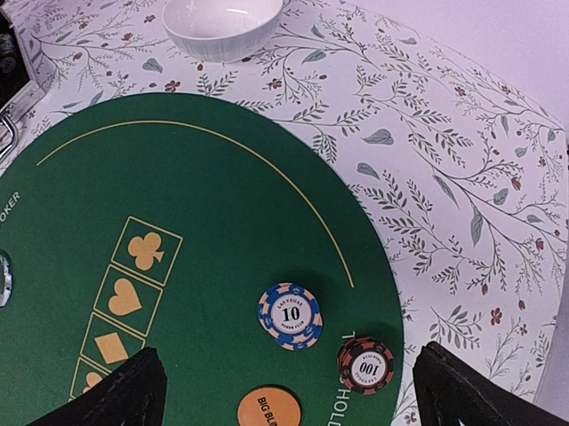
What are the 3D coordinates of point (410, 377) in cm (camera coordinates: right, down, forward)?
(10.4, 13.9, 21.2)

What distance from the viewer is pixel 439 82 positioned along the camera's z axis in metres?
0.303

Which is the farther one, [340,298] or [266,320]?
[340,298]

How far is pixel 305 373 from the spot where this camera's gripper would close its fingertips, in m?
0.137

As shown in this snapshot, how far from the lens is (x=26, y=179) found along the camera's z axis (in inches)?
9.53

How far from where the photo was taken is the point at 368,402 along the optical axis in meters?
0.203

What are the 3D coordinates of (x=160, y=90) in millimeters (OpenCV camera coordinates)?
(-130, -126, 279)

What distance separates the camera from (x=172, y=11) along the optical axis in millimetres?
242

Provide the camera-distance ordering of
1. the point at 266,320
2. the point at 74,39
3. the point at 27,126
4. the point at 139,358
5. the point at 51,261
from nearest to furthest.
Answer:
the point at 139,358 < the point at 266,320 < the point at 51,261 < the point at 27,126 < the point at 74,39

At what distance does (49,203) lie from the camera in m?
0.237

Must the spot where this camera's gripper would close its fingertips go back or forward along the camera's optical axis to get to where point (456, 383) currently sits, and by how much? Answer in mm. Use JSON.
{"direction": "back", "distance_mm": 26}

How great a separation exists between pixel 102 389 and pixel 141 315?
0.557ft

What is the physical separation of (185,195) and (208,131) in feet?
0.211

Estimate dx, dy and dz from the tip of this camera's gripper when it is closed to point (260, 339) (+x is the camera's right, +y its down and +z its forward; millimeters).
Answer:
(-21, 45, 122)

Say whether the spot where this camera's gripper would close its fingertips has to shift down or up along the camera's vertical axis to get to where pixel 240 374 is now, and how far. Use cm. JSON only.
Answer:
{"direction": "down", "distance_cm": 7.3}

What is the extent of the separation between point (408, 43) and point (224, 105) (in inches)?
9.62

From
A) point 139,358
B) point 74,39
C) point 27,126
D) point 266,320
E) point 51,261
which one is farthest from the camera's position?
point 74,39

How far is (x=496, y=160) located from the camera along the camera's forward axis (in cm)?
27.7

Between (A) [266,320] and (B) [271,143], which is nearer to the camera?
(A) [266,320]

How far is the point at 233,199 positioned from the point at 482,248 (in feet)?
0.774

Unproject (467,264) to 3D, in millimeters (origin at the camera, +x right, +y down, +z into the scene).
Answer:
(167, 49, 242)

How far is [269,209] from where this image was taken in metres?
0.246

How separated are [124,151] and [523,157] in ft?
1.437

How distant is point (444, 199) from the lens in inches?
10.22

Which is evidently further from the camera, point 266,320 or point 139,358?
point 266,320

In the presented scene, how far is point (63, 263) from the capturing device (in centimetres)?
22.1

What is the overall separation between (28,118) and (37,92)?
34 mm
